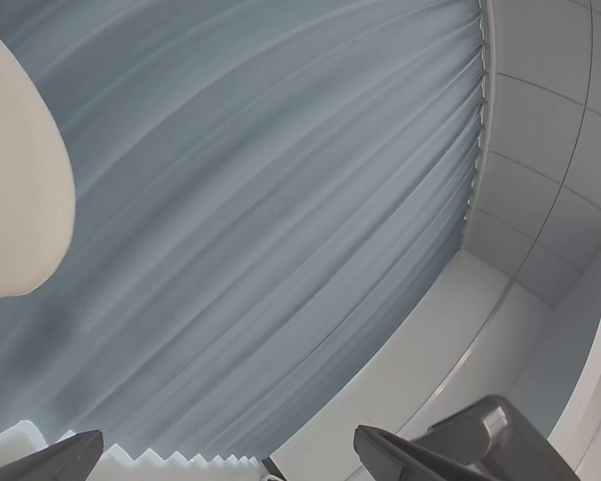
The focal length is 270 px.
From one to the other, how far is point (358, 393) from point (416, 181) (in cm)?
165.5

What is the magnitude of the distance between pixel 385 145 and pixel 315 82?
41.8 cm

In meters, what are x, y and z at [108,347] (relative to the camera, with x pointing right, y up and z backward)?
(-0.496, -0.269, -0.537)

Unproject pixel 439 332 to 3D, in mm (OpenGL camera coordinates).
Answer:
(1225, -715, -2173)

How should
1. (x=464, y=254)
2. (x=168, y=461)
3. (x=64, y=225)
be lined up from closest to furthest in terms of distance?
(x=64, y=225) < (x=168, y=461) < (x=464, y=254)

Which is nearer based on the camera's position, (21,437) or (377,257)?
(21,437)

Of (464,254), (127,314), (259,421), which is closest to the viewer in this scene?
(127,314)

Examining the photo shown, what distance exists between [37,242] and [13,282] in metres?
0.05

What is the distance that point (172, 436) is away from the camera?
0.84 metres

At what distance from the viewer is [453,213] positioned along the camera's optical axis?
194.1cm

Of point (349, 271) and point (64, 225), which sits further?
point (349, 271)

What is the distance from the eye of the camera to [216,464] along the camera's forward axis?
1.20m

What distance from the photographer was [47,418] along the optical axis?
1.451ft

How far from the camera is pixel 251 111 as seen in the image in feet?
1.99

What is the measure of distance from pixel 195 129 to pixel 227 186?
0.459ft

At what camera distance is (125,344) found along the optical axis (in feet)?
1.84

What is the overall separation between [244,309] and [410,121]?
931 mm

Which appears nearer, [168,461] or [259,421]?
[168,461]

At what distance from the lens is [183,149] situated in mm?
528

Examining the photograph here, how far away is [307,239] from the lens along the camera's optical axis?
90.0cm

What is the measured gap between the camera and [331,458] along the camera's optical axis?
1.70 m

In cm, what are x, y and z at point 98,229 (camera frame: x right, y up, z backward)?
(-40.7, 4.3, -45.2)

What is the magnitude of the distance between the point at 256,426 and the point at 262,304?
3.167ft
